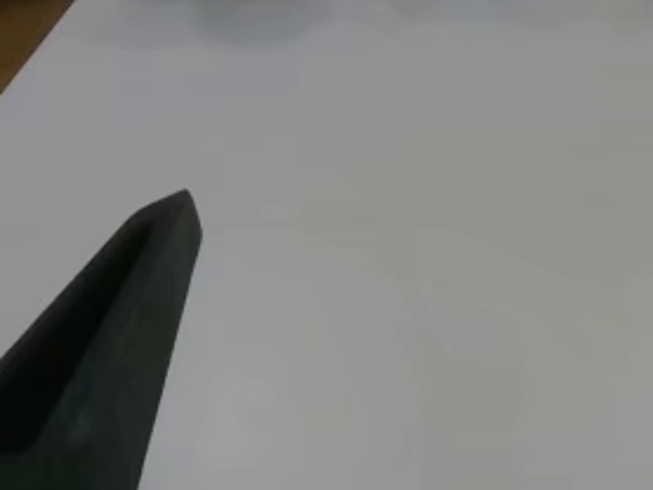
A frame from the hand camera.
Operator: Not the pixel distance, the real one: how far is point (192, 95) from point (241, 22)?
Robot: That's roughly 8.7 centimetres.
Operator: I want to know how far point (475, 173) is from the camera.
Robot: Depth: 35.8 centimetres.
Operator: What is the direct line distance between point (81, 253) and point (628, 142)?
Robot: About 26.1 centimetres.
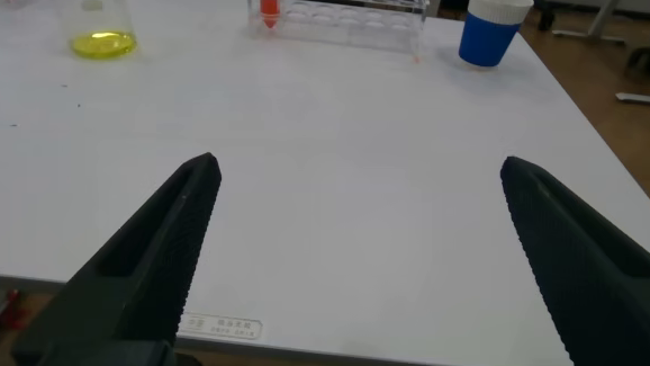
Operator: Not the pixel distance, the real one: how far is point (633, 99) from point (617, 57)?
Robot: That's roughly 66.5 centimetres.
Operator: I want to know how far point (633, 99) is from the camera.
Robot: Depth: 194.1 centimetres.
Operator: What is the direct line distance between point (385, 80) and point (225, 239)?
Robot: About 29.1 centimetres.
